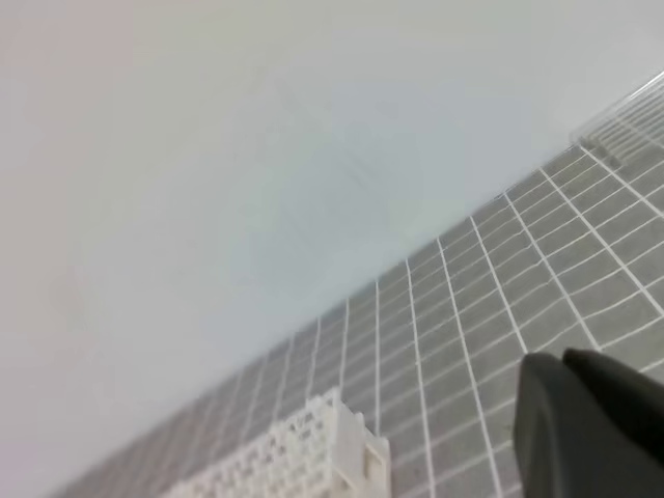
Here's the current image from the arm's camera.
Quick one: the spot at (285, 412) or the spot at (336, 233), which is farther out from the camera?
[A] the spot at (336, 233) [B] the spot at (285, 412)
A

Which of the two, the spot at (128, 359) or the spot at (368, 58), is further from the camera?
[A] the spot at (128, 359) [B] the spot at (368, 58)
A

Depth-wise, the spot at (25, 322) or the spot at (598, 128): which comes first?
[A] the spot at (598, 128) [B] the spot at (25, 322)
A

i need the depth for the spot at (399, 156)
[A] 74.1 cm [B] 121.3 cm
A

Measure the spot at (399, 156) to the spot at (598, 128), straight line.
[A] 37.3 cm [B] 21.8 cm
B

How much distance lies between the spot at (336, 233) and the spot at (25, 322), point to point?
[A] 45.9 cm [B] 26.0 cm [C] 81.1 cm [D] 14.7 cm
A

